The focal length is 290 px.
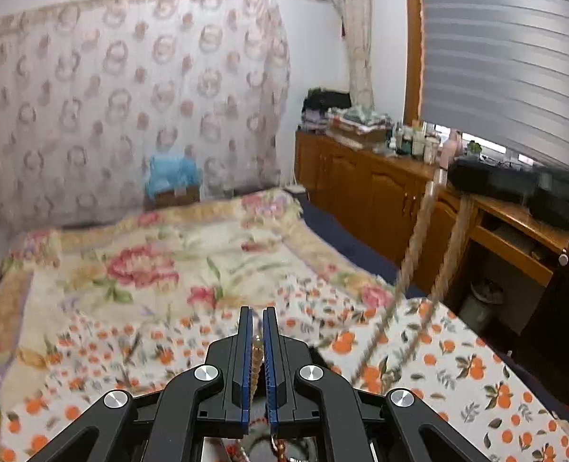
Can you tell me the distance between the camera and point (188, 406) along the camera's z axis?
0.200ft

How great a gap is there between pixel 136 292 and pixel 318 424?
2.960 ft

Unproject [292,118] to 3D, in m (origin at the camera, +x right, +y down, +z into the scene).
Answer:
(0.072, -0.892, 2.185)

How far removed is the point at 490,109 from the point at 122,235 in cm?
203.9

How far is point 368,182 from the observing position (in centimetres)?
170.2

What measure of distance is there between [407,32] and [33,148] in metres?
2.60

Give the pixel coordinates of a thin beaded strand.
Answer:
[257, 364]

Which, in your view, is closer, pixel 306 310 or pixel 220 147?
pixel 306 310

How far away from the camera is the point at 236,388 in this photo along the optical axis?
2.86 inches

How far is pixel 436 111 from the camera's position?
1634 mm

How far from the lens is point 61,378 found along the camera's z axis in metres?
0.47

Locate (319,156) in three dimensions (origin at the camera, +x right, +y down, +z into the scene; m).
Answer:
(0.260, -0.550, 2.096)

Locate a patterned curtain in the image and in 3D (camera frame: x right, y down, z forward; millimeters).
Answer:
(126,102), at (-993, -849, 1539)

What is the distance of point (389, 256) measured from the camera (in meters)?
1.66

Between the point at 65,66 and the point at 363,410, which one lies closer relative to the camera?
the point at 363,410

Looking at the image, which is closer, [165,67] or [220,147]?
[165,67]

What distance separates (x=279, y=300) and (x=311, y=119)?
1.73 m

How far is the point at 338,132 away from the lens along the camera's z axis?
6.085ft

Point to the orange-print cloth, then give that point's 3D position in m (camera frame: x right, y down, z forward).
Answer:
(472, 376), at (0.272, 0.199, 0.312)

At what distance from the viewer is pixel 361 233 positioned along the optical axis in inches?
72.89
